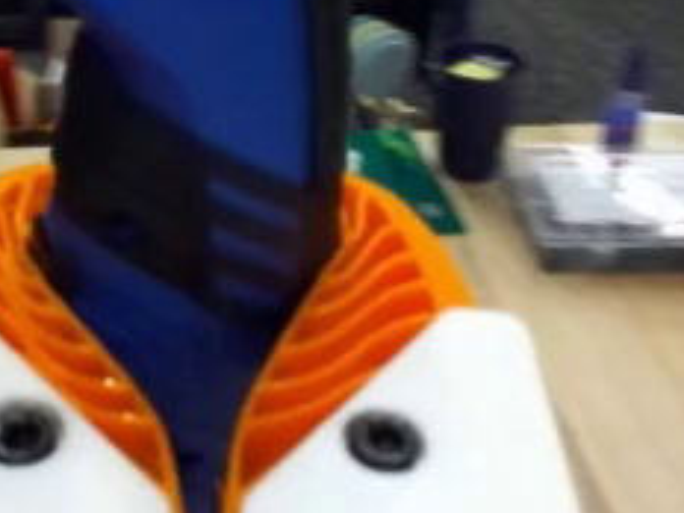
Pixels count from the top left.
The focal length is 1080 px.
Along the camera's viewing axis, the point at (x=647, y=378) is 790 mm out.
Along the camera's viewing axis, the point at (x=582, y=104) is 3061 mm out.
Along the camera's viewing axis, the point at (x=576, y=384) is 776 mm out.
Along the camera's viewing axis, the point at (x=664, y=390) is 779 mm out.
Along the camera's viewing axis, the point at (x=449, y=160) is 994 mm out.
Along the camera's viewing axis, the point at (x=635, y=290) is 878 mm out.
